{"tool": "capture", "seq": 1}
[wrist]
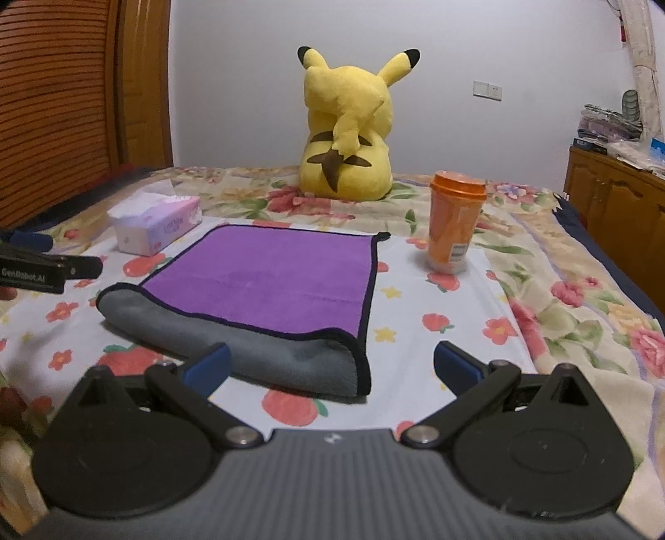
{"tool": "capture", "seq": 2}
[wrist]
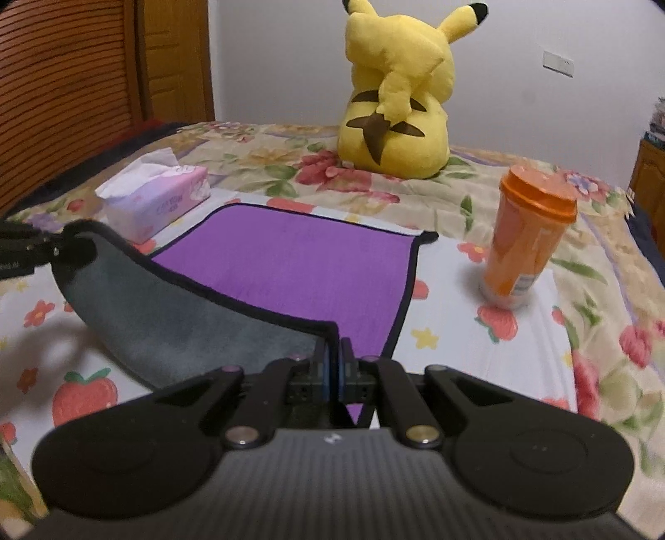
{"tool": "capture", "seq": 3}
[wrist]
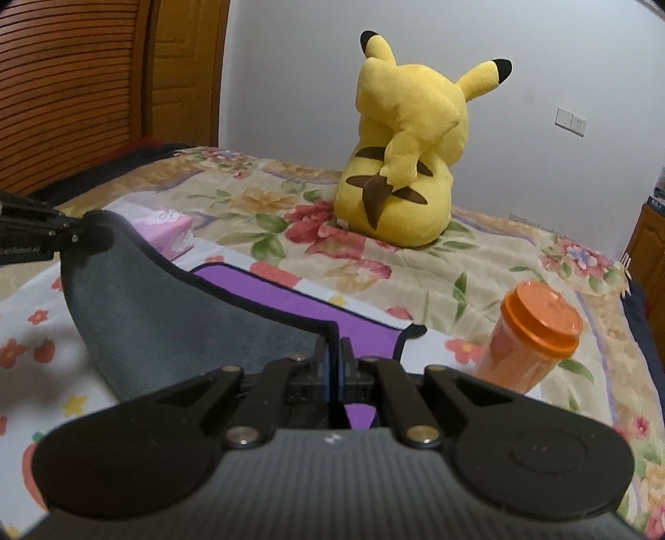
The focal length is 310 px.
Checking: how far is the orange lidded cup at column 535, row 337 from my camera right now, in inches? Approx. 7.7 inches
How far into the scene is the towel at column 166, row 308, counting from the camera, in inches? Approx. 6.7 inches
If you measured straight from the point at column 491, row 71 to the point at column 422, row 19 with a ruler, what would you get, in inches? Approx. 38.7 inches
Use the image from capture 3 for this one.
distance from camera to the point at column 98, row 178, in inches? Approx. 22.9 inches
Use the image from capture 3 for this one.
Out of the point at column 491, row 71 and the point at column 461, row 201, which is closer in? The point at column 491, row 71
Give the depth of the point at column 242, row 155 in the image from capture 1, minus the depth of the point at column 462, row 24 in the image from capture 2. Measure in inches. 50.9 inches
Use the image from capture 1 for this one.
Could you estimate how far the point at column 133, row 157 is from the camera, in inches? Approx. 57.2 inches
